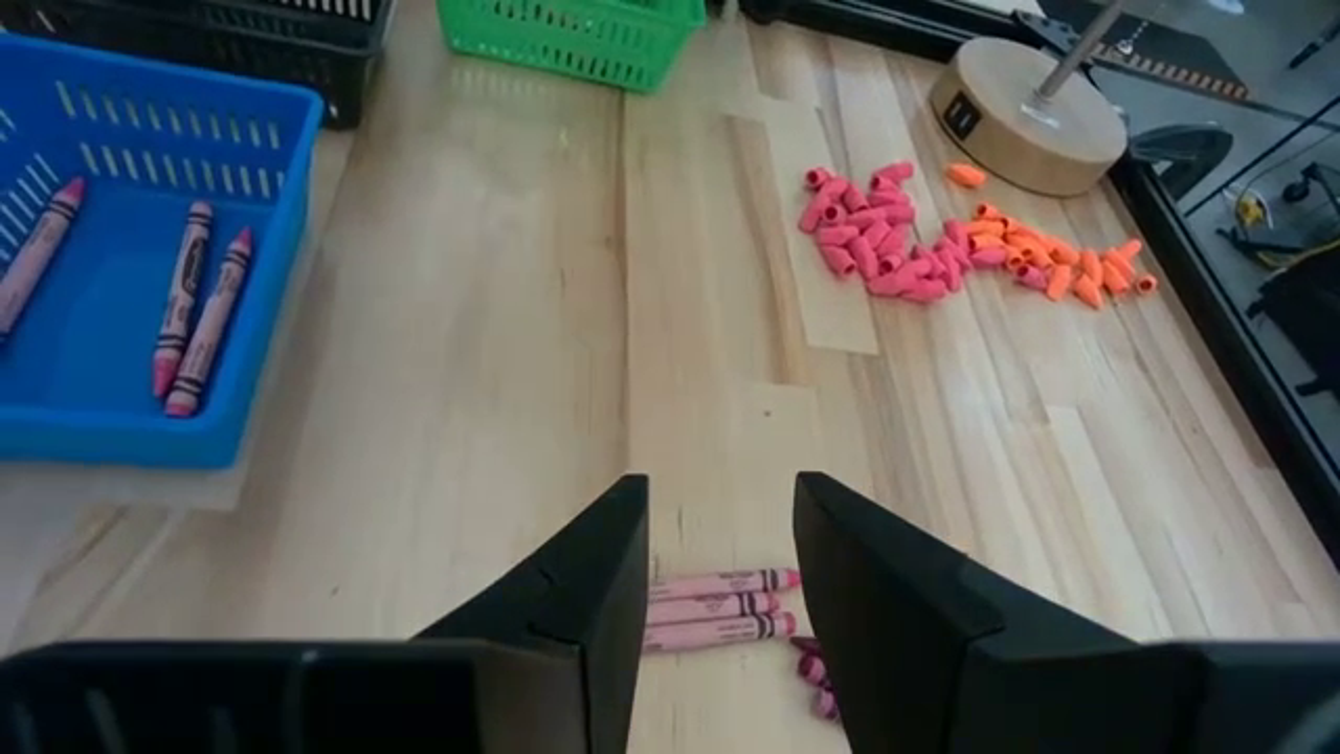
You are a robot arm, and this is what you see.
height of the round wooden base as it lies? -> Approximately 0.035 meters
